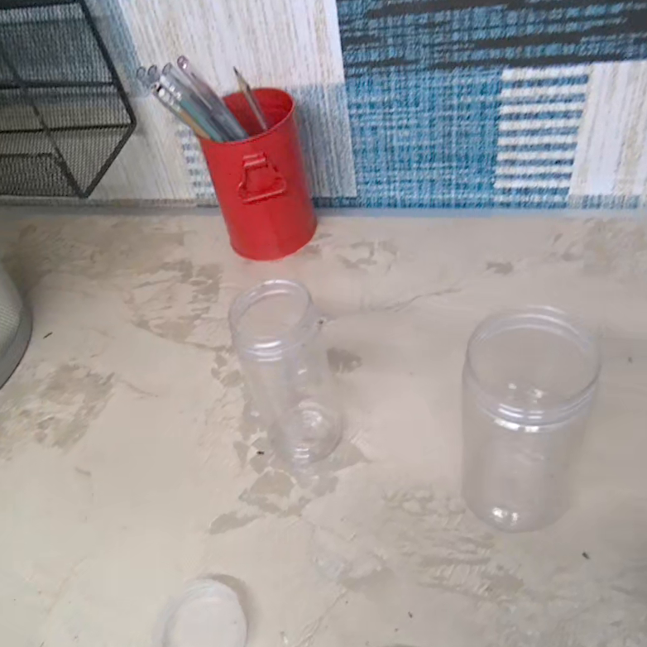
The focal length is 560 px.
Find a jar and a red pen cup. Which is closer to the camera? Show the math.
Jar: at (533, 360), depth: about 27.4 cm
Red pen cup: at (257, 167), depth: about 48.4 cm
Compare the depths: 27.4 < 48.4
Answer: jar
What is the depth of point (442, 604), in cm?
32.9
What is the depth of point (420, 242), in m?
0.528
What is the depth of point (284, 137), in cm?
48.2
